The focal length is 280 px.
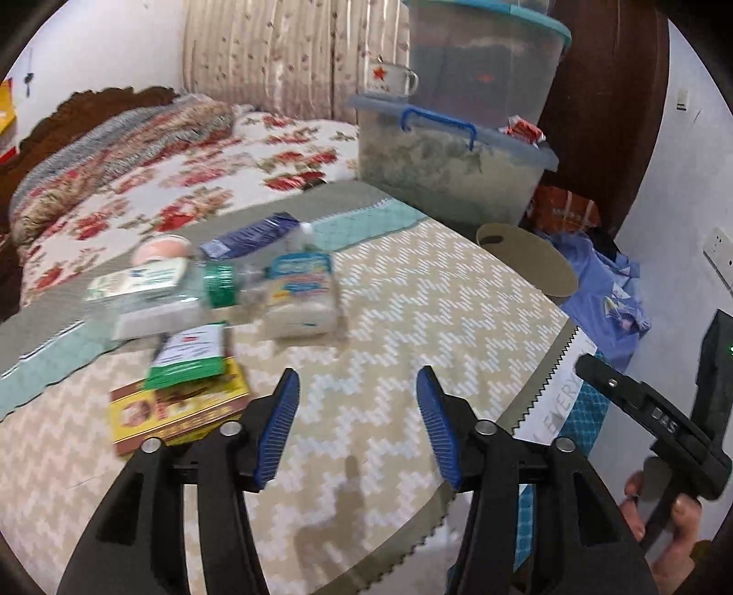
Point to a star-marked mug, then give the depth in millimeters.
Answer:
(390,78), 440 millimeters

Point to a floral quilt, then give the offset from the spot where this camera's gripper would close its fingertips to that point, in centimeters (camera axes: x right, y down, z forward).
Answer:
(138, 174), offset (-94.1, -60.2, 68.5)

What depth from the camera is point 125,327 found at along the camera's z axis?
232 millimetres

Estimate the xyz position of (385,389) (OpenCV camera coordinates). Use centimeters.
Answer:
(2.1, 6.7, 22.2)

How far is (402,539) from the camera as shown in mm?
138

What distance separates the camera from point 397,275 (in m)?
0.33

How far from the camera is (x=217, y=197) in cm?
61.2

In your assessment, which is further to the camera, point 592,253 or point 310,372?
point 592,253

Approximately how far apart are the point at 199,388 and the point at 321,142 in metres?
1.08

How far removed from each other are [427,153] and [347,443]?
53.8 centimetres

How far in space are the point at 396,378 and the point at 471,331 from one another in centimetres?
10.4

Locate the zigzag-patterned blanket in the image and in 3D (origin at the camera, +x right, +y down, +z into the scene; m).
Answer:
(412,298), at (0.059, -0.011, 0.307)

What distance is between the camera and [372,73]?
44.1cm

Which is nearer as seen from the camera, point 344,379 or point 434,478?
point 434,478

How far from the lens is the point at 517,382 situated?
0.777ft

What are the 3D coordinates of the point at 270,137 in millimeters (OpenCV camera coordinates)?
(-411, -783, 1075)

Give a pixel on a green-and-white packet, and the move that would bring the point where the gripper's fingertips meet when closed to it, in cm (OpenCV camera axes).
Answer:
[190, 353], offset (-12.9, 0.0, 5.6)

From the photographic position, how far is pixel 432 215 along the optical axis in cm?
59.1

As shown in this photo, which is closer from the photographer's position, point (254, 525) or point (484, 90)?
point (254, 525)

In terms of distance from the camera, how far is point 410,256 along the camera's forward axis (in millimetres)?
369

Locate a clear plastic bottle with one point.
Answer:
[220, 284]

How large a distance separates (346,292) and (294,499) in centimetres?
20.9

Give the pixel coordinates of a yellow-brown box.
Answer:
(179, 412)
